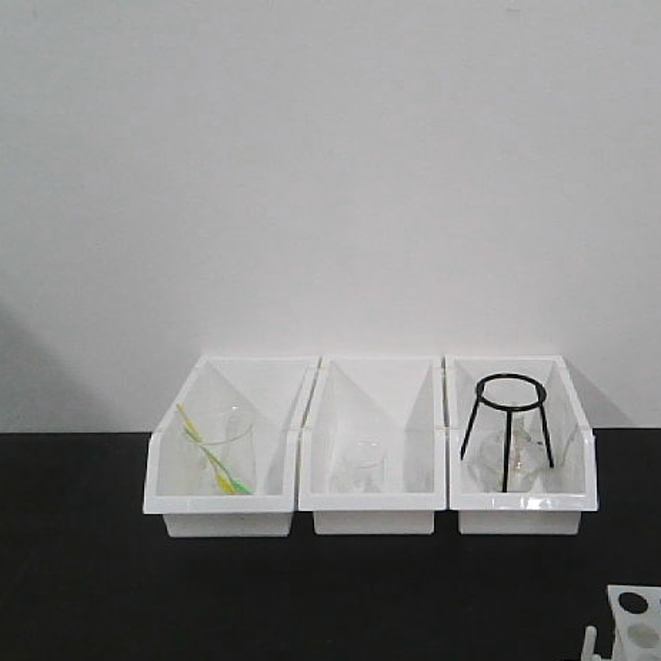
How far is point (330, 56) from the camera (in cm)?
76.7
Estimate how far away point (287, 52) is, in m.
0.766
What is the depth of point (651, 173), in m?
0.830
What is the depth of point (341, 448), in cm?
91.9
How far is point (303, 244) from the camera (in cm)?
85.2
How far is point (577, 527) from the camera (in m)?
0.764
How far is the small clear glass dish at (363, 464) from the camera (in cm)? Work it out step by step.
Actual size ≈ 5.0 cm
Endpoints: (343, 464), (383, 464)
Size in pixels = 383 - 343 = 40 px
Focal length ≈ 700 px
Depth = focal length × actual size / size in pixels = 700 × 5.0 / 40 = 87.5 cm
